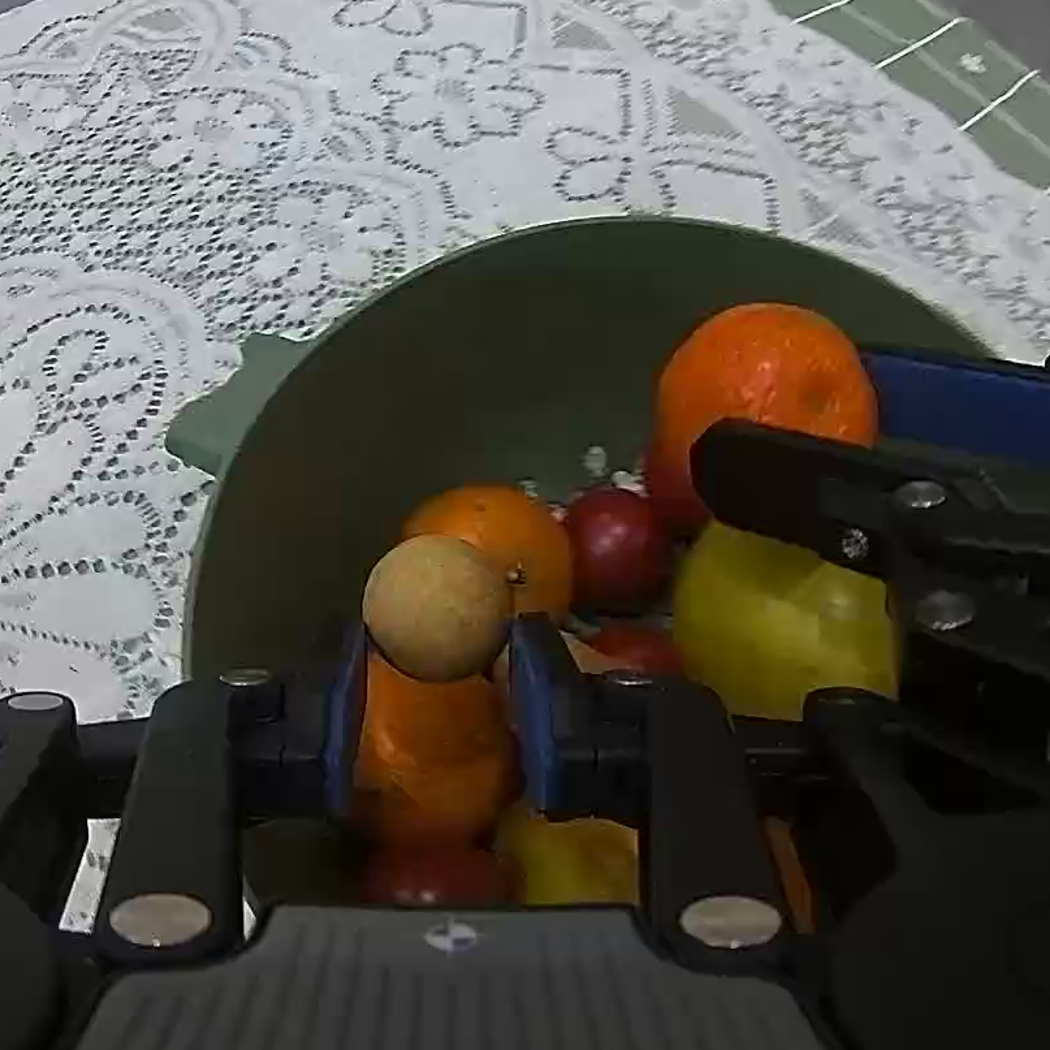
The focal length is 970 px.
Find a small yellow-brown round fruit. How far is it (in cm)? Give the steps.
Location: (432, 597)
Edge pixels: (394, 665), (479, 552)
Apparent span = √((479 − 394)² + (665 − 552)²) = 141 px
True span ≈ 2.3 cm
Distance = focal length × true span ÷ apparent span = 970 × 2.3 ÷ 141 = 15.8 cm
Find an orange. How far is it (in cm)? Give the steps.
Location: (511, 527)
Edge pixels: (436, 496), (571, 586)
Apparent span = √((571 − 436)² + (586 − 496)²) = 162 px
True span ≈ 3.9 cm
Distance = focal length × true span ÷ apparent span = 970 × 3.9 ÷ 162 = 23.4 cm
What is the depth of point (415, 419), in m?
0.22
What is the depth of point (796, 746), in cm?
9.4
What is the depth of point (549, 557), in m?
0.22
